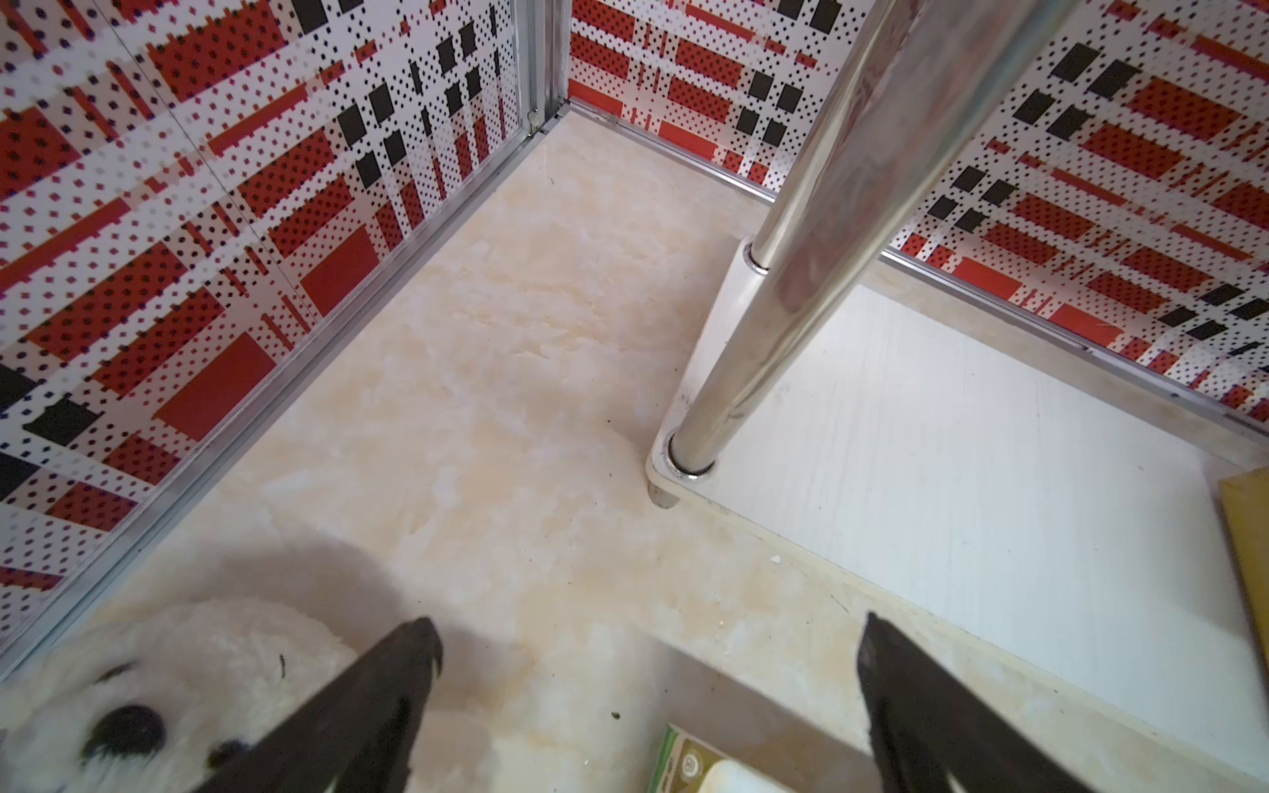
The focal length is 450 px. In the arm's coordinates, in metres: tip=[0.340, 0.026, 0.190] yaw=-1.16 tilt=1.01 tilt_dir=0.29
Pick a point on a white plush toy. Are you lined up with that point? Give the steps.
White plush toy: pixel (139, 706)
Going straight down, the gripper lands at: (579, 660)
Error right in the picture ~ -0.150 m
Error up in the picture ~ -0.013 m
Picture right, in the arm's axes = (cos(yaw), sin(yaw)) = (cos(-1.16), sin(-1.16)) = (0.399, -0.917)
Picture up, in the arm's axes = (-sin(yaw), cos(yaw)) = (0.917, 0.399)
Move = error right * picture right + error up * picture up = -0.150 * (0.399, -0.917) + (-0.013) * (0.917, 0.399) = (-0.072, 0.132) m
Goal = tip + move = (0.340, 0.026) + (-0.072, 0.132) = (0.268, 0.158) m
Distance to move = sqrt((-0.072)**2 + 0.132**2) = 0.150 m
Lined up (within 0.02 m)? 0.150 >= 0.02, so no
